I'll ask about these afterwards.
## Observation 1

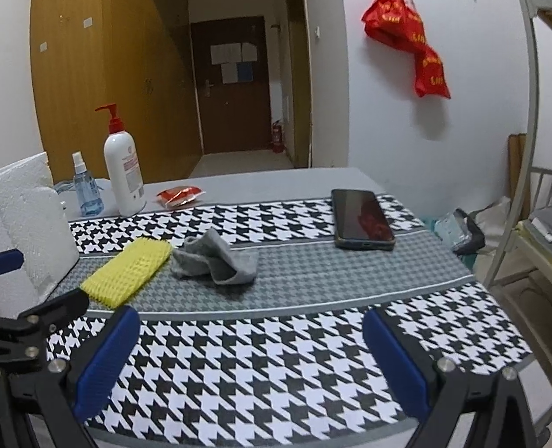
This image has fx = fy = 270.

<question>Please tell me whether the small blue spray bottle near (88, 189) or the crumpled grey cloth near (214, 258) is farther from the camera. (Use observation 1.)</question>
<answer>the small blue spray bottle</answer>
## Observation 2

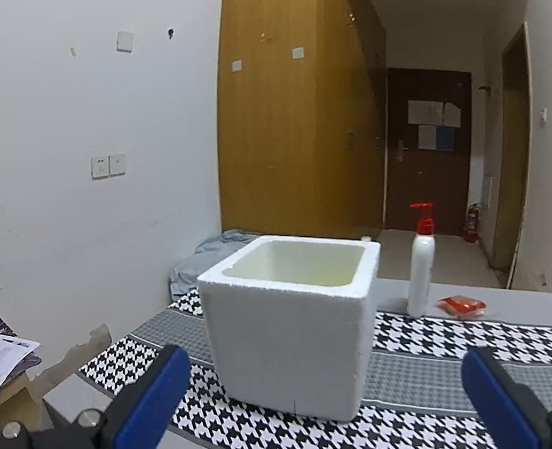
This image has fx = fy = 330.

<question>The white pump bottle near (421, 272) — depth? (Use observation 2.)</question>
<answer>about 19.7 in</answer>
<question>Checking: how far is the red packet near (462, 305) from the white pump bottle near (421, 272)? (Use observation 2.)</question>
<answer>about 4.2 in</answer>
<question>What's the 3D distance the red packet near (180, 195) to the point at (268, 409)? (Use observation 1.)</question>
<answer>about 14.3 in</answer>
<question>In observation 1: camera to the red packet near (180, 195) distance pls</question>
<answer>about 16.8 in</answer>
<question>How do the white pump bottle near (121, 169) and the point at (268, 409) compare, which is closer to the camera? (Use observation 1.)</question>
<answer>the point at (268, 409)</answer>
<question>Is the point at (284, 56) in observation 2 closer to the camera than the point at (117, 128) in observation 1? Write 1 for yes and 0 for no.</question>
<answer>0</answer>
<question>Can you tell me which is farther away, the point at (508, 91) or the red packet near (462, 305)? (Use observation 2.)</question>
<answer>the point at (508, 91)</answer>
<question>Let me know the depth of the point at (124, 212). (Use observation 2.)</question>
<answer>about 50.4 in</answer>
